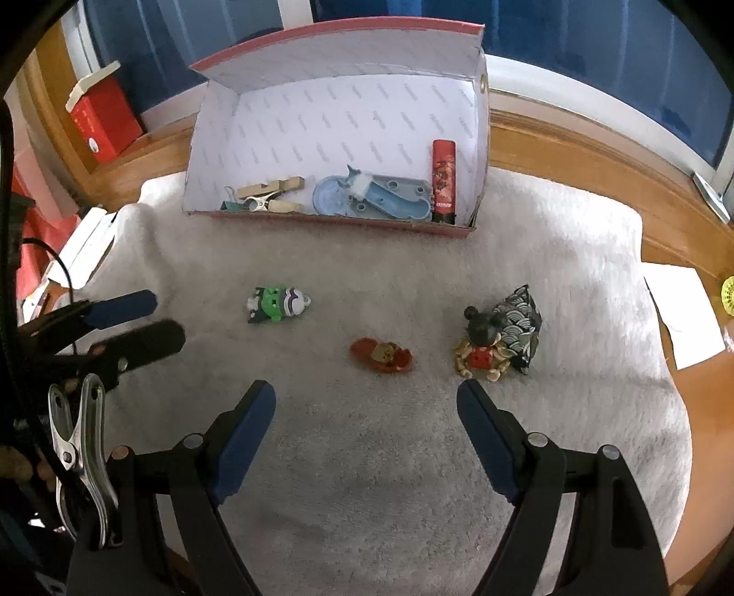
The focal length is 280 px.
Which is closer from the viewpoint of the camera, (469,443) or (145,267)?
(469,443)

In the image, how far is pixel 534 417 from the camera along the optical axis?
13.2cm

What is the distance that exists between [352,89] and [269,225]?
159 mm

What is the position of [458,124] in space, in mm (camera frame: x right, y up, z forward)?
(81, 162, 202)

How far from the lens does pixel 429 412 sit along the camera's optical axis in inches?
5.62

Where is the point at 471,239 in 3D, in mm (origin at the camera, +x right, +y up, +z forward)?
(84, 55, 212)

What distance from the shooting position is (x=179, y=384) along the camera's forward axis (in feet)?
0.519

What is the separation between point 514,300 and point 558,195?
0.167 meters

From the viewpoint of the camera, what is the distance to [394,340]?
0.179 meters

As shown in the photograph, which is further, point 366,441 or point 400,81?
point 400,81

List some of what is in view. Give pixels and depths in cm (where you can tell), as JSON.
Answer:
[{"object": "open pink cardboard box", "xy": [479, 151]}, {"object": "metal clip", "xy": [82, 449]}, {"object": "green toy", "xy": [275, 302], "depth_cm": 19.0}, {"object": "patterned pouch", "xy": [523, 328], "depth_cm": 14.6}, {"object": "red box", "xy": [105, 119]}, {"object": "blue toy", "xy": [380, 199], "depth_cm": 20.3}]

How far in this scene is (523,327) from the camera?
146 millimetres

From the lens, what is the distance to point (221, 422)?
78mm

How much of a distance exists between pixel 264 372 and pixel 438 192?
186 mm

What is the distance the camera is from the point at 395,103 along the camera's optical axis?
0.210 metres

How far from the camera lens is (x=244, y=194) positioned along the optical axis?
252 millimetres

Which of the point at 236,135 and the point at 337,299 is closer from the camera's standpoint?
the point at 337,299

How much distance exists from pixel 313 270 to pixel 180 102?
1.615ft
